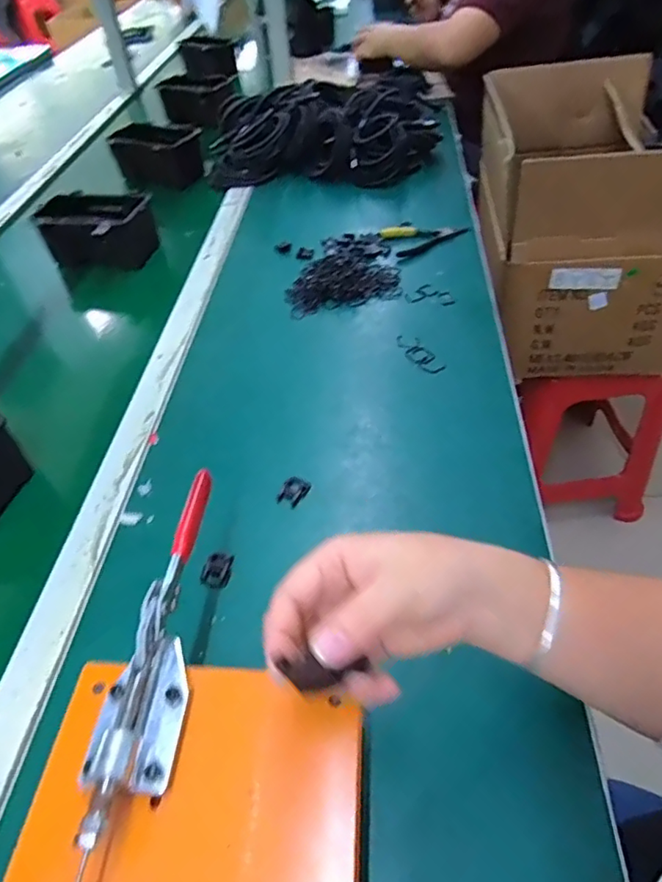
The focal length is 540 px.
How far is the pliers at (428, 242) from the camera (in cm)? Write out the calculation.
Edge pixels: (378, 232), (467, 232)
Physical span across the view ~ 13.7 cm
Span in pixels = 467 - 378 = 89 px
Depth = focal length * physical span / span in pixels = 540 * 13.7 / 89 = 83.1 cm
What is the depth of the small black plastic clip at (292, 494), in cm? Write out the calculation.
Edge pixels: (305, 480), (291, 508)
Physical span across the view ~ 3.0 cm
Span in pixels = sqrt((305 - 291)**2 + (508 - 480)**2) = 31 px
Depth = focal length * physical span / span in pixels = 540 * 3.0 / 31 = 52.3 cm
